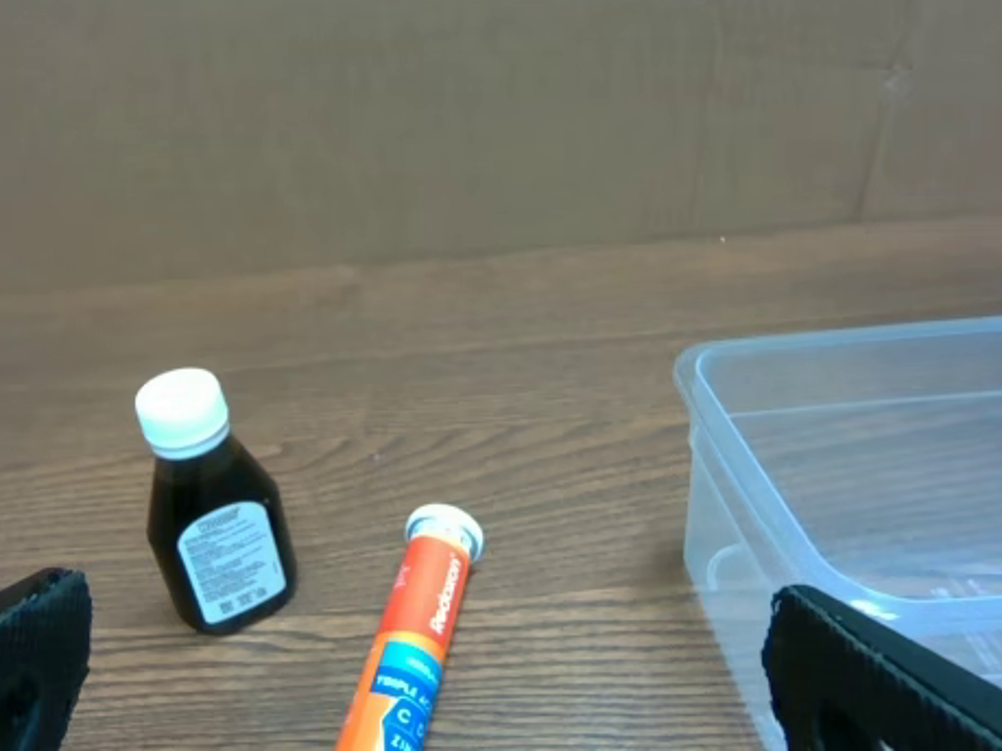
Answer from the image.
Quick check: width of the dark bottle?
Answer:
0.047 m
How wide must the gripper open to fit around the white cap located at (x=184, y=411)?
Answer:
0.029 m
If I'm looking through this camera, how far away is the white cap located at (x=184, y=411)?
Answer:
0.252 m
